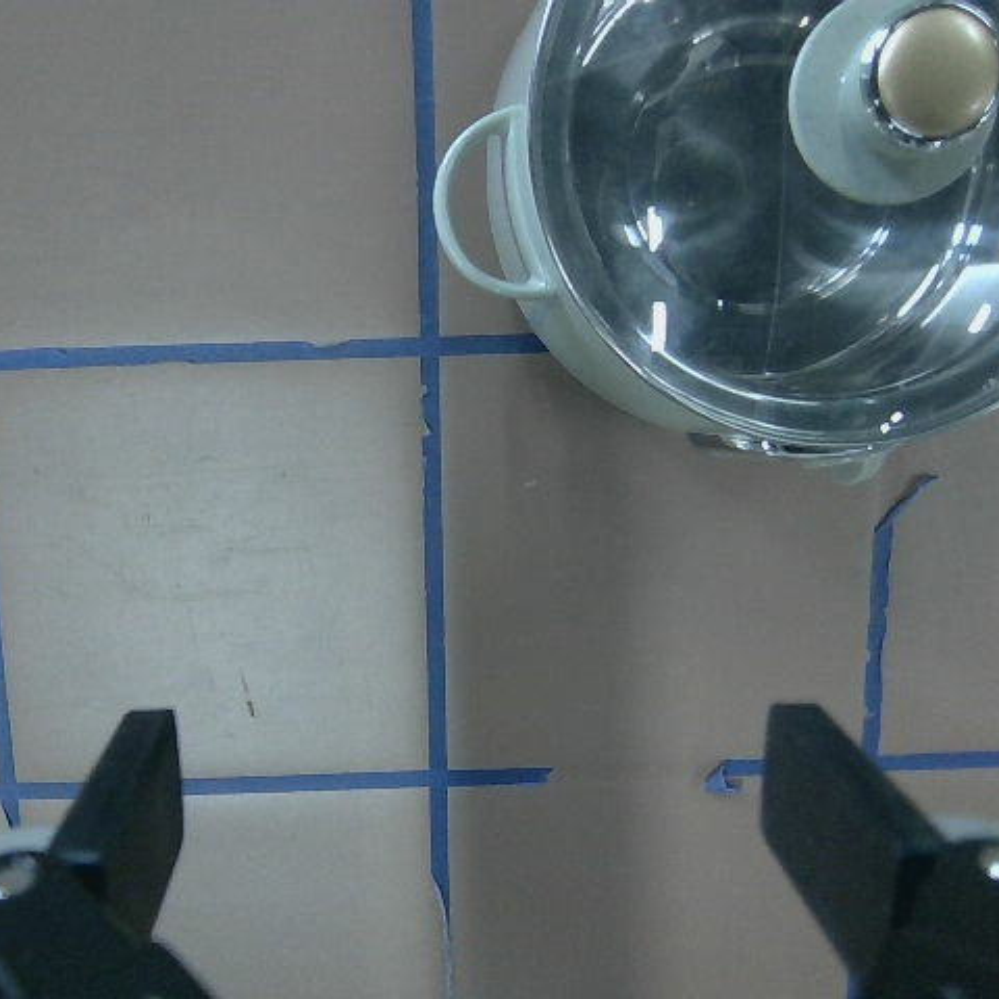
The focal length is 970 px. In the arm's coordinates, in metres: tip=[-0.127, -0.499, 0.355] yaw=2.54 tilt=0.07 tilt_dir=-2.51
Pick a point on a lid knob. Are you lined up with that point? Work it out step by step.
Lid knob: at (939, 61)
Going straight down, the gripper lands at: (422, 476)
Offset right in the image ~ 0.153 m
Offset up in the image ~ 0.149 m
Image right, in the arm's axes = (cos(yaw), sin(yaw)) = (cos(2.54), sin(2.54)) = (-0.824, 0.566)
Image up, in the arm's axes = (-sin(yaw), cos(yaw)) = (-0.566, -0.824)
Move = offset right * image right + offset up * image up = 0.153 * (-0.824, 0.566) + 0.149 * (-0.566, -0.824) = (-0.210, -0.036) m
New position = tip + move = (-0.127, -0.499) + (-0.210, -0.036) = (-0.337, -0.535) m
Distance to move = sqrt((-0.210)**2 + (-0.036)**2) = 0.213 m
Lined up (within 0.02 m)? 0.213 >= 0.02, so no
